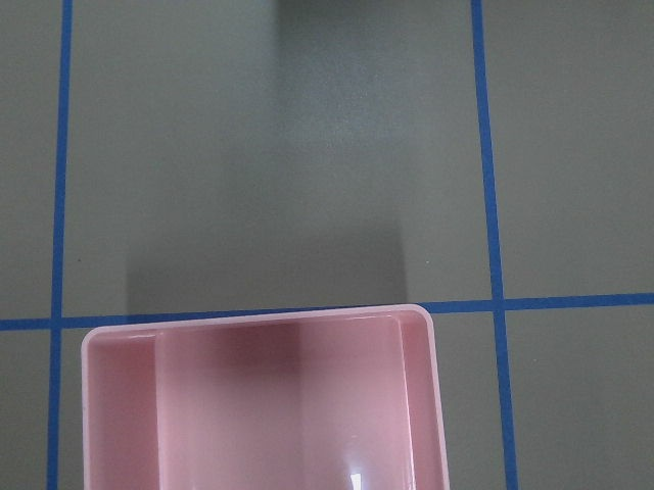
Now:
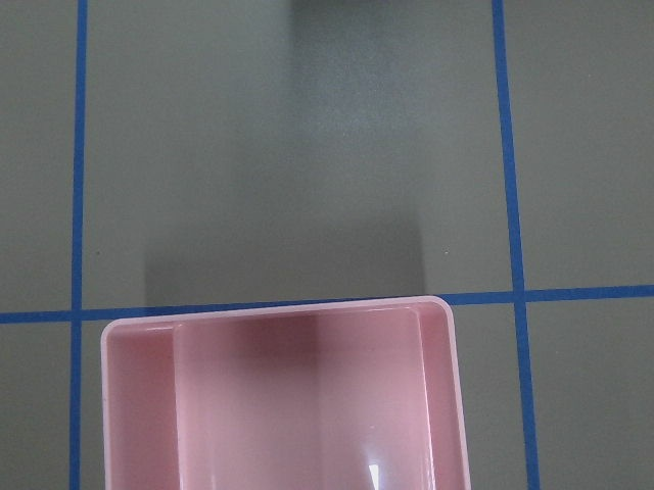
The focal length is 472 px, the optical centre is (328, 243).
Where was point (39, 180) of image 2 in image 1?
[20, 186]
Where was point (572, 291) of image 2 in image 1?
[550, 300]
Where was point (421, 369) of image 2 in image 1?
[402, 376]
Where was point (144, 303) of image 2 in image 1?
[126, 311]
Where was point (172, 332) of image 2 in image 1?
[154, 340]
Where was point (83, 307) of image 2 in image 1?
[63, 315]
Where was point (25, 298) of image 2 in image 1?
[3, 306]
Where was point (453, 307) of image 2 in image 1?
[433, 316]
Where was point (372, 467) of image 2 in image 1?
[354, 476]
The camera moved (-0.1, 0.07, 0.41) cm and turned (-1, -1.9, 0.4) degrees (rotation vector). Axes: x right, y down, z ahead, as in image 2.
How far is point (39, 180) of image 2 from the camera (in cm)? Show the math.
Same point in image 1: (20, 186)
Lens distortion: small
With the camera's turn undone = (20, 186) rotated by (1, 1.9, -0.4) degrees = (41, 181)
Parallax in x = 41 − 39 = 2 px, too small to triangulate
Depth ≈ 45.8 cm
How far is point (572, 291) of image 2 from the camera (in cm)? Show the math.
Same point in image 1: (550, 300)
Lens distortion: small
With the camera's turn undone = (550, 300) rotated by (1, 1.9, -0.4) degrees = (569, 291)
Parallax in x = 569 − 572 = -3 px, too small to triangulate
Depth ≈ 41.3 cm
